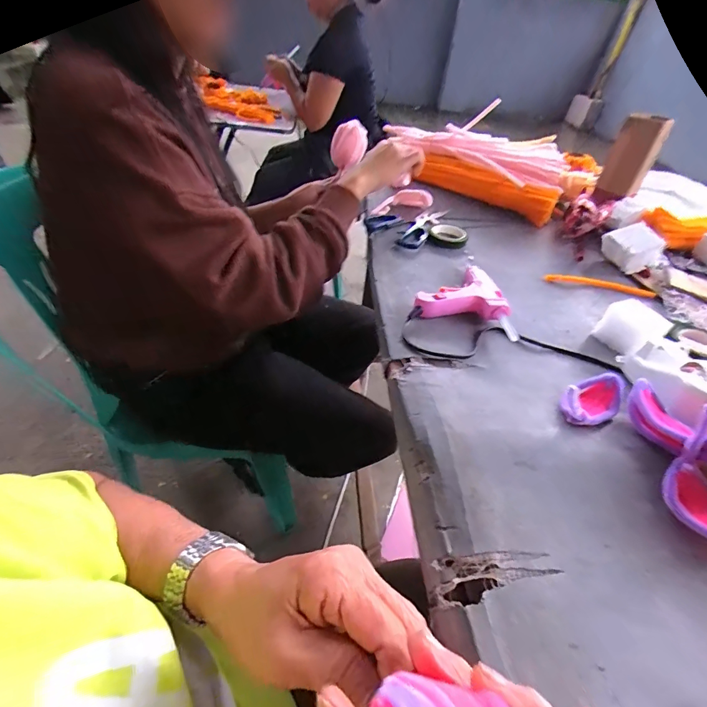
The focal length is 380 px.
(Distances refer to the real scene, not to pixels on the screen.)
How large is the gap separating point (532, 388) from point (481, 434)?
0.313ft

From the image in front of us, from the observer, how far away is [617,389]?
0.340 meters

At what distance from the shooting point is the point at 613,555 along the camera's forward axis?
248mm

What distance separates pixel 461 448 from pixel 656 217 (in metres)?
0.581

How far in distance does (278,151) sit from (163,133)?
1.362m

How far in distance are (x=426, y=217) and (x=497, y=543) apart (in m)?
0.517

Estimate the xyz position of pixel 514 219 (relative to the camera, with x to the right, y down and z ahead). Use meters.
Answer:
(0.287, -0.239, 0.669)

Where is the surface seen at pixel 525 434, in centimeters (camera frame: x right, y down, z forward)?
(14.2, 6.7, 31.1)

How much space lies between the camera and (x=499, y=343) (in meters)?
0.416

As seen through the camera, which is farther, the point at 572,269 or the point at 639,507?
the point at 572,269

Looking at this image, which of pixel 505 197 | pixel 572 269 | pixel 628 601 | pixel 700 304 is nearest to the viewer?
pixel 628 601

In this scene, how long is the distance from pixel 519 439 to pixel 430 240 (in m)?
0.360

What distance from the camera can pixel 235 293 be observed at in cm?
48.9

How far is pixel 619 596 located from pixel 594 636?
34 mm

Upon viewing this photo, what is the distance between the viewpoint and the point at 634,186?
0.620m

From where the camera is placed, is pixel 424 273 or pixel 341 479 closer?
pixel 424 273

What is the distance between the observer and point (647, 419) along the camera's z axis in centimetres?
30.7

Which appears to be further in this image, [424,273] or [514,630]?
[424,273]

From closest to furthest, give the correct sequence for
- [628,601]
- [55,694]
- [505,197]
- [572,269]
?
1. [55,694]
2. [628,601]
3. [572,269]
4. [505,197]

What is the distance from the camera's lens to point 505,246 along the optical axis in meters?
0.618

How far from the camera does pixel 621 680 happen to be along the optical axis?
19.6 cm

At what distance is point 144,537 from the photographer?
28.3 centimetres

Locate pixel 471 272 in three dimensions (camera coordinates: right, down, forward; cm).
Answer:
(15.0, -10.3, 47.8)
